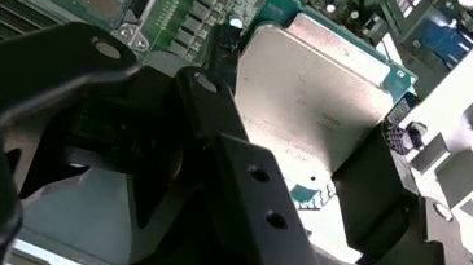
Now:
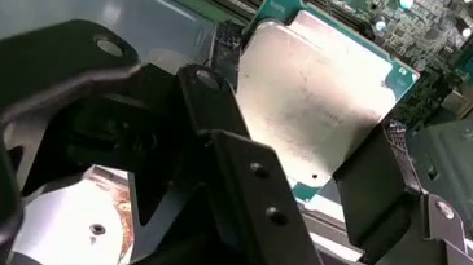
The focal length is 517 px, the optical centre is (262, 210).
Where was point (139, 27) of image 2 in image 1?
out of view
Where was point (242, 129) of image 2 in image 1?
on the gripper
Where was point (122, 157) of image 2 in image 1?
on the gripper
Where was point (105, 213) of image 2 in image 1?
out of view
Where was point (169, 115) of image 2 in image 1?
on the gripper
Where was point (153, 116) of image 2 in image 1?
on the gripper
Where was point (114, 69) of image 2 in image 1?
on the gripper
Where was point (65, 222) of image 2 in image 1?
out of view
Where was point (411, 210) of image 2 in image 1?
on the gripper
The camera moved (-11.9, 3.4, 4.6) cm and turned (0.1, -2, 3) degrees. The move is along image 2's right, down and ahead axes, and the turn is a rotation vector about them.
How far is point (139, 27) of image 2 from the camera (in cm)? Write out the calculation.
Same point in image 1: out of view, so can't triangulate
Depth ≈ 31.7 cm
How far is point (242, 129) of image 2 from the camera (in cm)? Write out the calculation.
Same point in image 1: it moves with the camera, so can't triangulate
Depth ≈ 10.5 cm
